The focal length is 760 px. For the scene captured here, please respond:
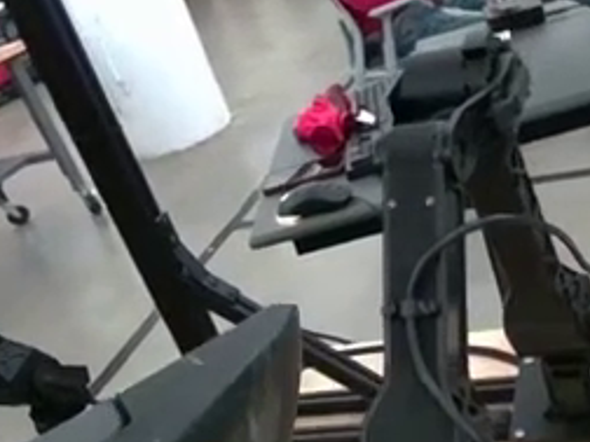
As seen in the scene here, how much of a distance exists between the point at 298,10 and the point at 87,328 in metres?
3.251

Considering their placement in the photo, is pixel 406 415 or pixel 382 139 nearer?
pixel 406 415

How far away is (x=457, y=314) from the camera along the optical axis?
0.430 meters

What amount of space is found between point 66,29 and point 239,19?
5.109 metres

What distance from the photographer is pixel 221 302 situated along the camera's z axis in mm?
763

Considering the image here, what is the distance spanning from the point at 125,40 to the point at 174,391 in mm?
4543

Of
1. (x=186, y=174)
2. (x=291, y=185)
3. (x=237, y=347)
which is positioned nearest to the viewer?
(x=237, y=347)

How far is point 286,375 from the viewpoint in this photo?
100 millimetres

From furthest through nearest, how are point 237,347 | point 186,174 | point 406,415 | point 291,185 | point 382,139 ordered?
point 186,174
point 291,185
point 382,139
point 406,415
point 237,347

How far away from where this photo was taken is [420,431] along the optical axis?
1.337 ft

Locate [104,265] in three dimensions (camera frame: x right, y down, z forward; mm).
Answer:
(-838, 199, 3649)

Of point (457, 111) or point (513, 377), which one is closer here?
point (457, 111)

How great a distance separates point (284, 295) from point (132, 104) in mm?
2129

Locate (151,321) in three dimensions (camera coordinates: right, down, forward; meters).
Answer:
(-0.531, 0.383, 3.060)

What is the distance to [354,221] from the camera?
1163 mm

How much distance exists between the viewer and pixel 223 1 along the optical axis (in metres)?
5.721

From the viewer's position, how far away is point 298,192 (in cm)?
124.4

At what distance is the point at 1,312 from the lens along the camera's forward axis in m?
3.570

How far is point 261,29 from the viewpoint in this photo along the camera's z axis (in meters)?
5.530

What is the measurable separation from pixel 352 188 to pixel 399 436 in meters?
0.841

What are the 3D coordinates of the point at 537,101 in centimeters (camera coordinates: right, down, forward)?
(36.5, -18.0, 110.4)

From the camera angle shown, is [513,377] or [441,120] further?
[513,377]

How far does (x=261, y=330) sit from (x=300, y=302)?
2.676 meters
